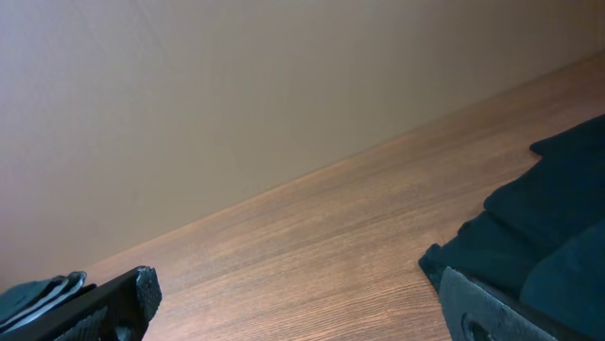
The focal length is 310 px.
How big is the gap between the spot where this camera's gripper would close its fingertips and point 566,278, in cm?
23.5

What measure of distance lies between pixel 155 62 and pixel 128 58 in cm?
4.7

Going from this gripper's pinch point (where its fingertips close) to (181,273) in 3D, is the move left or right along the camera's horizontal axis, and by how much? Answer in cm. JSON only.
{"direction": "left", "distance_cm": 20.2}

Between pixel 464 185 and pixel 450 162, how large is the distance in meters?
0.066

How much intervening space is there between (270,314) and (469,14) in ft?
1.798

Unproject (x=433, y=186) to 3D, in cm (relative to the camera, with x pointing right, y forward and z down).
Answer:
(18.4, 42.0, 2.3)

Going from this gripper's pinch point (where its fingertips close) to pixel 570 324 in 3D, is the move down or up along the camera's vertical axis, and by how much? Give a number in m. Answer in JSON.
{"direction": "down", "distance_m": 0.066}

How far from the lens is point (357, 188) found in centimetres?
50.4

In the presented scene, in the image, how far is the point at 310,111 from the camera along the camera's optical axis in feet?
1.901

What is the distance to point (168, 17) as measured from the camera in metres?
0.502

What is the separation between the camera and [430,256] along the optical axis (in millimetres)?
302

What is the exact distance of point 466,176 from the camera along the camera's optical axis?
0.407 metres

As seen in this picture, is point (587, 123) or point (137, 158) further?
point (137, 158)

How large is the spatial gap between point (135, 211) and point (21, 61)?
1.125ft

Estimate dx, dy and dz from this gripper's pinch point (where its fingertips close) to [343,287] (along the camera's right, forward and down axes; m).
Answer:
(0.049, 0.244, 0.095)

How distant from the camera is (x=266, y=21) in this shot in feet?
1.660

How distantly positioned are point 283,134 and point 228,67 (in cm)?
15.6

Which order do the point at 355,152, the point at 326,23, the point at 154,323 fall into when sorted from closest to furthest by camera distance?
the point at 154,323
the point at 326,23
the point at 355,152

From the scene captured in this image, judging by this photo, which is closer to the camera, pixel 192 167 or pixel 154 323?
pixel 154 323

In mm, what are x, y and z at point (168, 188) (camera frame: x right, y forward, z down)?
(-280, 654, 40)

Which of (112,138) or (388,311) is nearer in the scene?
(388,311)

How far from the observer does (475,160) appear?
42.8 cm

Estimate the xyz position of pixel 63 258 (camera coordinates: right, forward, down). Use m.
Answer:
(-0.581, 0.748, 0.218)

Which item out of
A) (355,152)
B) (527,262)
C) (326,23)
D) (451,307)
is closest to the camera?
(451,307)

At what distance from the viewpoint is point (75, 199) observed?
66.8 cm

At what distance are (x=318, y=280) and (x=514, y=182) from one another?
244 mm

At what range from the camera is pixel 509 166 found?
38.5 centimetres
